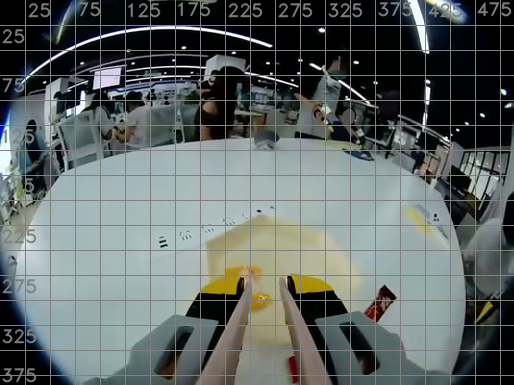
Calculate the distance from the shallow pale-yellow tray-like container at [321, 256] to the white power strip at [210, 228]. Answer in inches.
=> Roughly 7.6 inches in a straight line.
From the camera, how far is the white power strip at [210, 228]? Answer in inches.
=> It's about 11.3 inches away.
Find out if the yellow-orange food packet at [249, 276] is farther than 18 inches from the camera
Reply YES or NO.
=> NO
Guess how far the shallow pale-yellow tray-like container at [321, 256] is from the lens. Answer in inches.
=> I'd estimate 9.8 inches.
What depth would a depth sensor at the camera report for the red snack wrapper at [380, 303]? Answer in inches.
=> It's 6.6 inches away.
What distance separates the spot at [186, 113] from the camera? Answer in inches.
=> 51.1 inches.
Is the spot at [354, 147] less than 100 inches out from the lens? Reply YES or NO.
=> YES
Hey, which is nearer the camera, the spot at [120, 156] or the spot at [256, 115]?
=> The spot at [120, 156], by the look of it.
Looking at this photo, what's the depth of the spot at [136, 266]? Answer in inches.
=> It's about 7.3 inches away.
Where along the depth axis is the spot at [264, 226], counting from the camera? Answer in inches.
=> 11.2 inches from the camera.
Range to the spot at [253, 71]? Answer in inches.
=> I'd estimate 171.0 inches.
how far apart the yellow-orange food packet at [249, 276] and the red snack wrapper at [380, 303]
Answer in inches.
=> Close to 7.9 inches.
